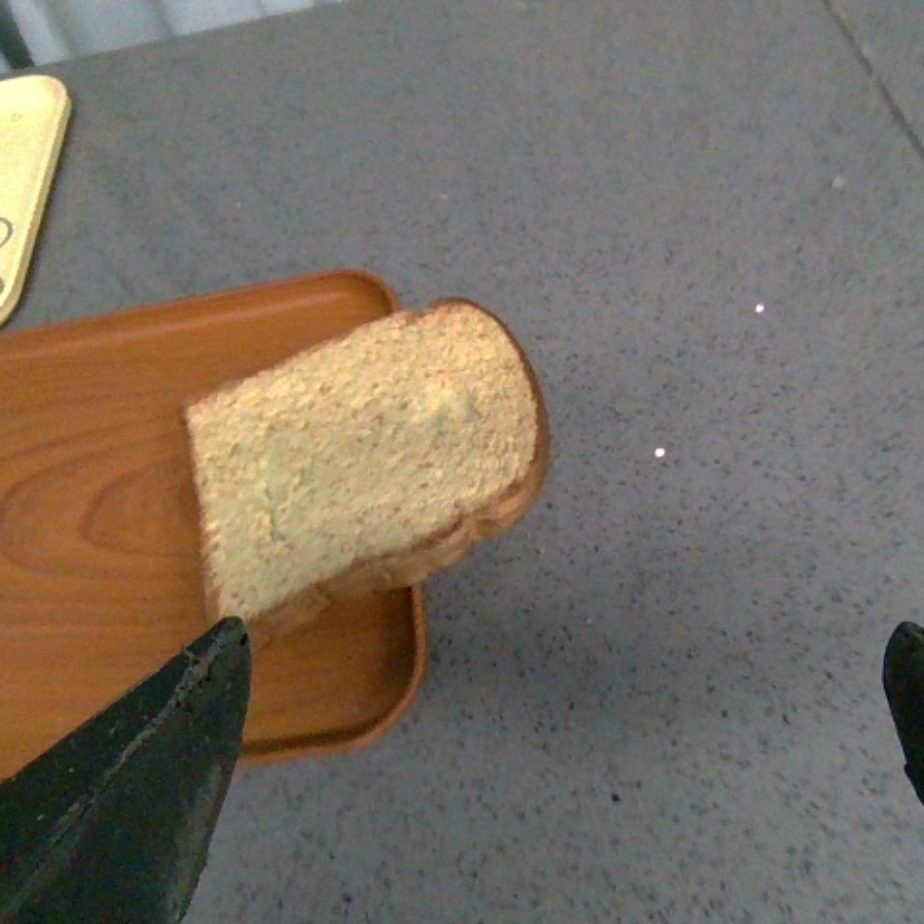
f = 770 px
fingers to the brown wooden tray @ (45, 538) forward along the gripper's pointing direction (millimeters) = 193
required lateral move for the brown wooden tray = left
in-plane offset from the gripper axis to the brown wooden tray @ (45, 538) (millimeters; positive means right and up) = -207, -120
